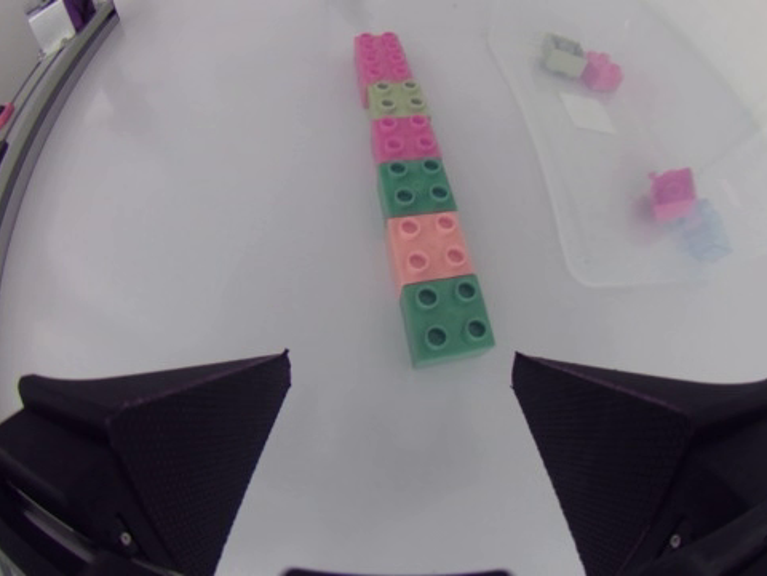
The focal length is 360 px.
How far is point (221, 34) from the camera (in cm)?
25.0
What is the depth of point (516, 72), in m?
0.248
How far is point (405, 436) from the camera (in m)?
0.139
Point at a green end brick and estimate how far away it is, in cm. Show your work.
Position in the image: (448, 317)
Edges: (406, 328), (486, 312)
Size in pixels = √((486 - 406)² + (328 - 312)²) = 82 px
Real size ≈ 3.3 cm
Depth = focal length · real size / size in pixels = 360 · 3.3 / 82 = 14.5 cm
